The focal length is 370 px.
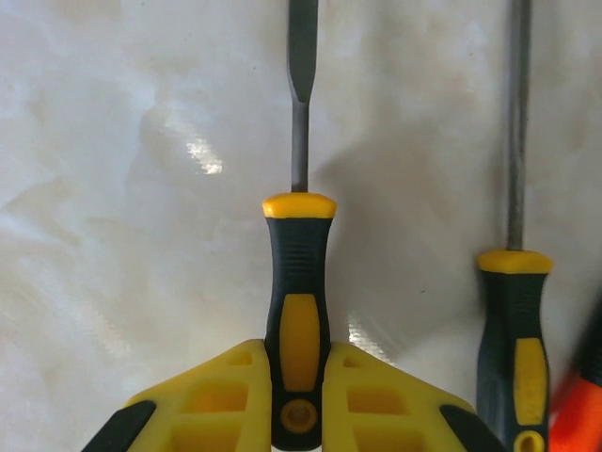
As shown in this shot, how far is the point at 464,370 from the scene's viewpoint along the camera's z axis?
4.26 inches

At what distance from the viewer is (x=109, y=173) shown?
0.300 ft

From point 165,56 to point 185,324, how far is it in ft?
0.223

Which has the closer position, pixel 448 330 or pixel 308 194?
pixel 308 194

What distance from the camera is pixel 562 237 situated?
0.108 m

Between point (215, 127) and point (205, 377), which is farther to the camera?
point (215, 127)

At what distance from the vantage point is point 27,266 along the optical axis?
9.1 cm

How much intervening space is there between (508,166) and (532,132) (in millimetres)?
12

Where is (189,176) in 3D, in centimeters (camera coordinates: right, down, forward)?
(-2.7, -1.3, 9.4)

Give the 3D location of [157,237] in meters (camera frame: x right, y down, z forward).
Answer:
(-0.035, 0.002, 0.094)

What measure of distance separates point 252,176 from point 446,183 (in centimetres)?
5.3

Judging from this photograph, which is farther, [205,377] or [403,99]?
[403,99]

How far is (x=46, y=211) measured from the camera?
90mm

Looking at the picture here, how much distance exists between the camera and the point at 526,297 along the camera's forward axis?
0.315 feet

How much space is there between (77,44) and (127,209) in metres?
0.041

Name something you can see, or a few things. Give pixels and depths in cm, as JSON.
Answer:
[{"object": "orange handle", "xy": [578, 414], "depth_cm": 10.4}, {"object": "small yellow-and-black screwdriver", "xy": [298, 301], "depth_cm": 8.3}]

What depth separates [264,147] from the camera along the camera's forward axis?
0.314 ft

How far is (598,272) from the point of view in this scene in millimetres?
111
